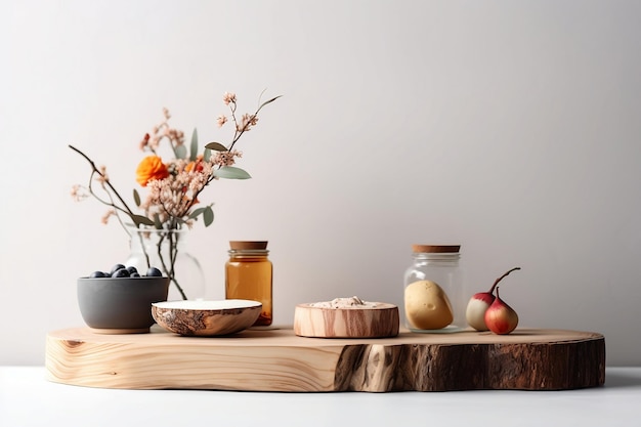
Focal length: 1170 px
Measured from the camera, the dried flower arrangement @ (171,180) is one hundred forty-seven centimetres away.
Measured from the camera, the spot at pixel (390,12) is one hundred fifty-nine centimetres away.
Measured from the camera, the wooden bowl lid @ (346,321) is one hundred thirty-three centimetres away.
Measured from the camera, the clear glass jar @ (431,296) is one hundred forty-three centimetres away.
